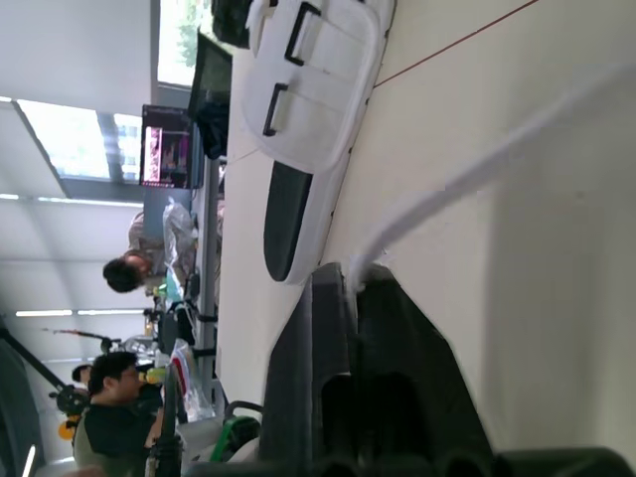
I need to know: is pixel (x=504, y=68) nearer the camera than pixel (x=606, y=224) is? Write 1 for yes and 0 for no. 0
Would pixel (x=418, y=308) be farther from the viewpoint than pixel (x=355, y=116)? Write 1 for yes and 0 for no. 0
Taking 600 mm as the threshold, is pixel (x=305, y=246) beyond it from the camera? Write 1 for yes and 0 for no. 0
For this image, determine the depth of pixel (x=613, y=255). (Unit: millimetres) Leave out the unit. 118
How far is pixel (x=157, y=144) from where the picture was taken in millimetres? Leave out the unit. 1494
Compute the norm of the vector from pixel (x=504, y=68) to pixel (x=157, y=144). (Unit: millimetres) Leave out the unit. 1541
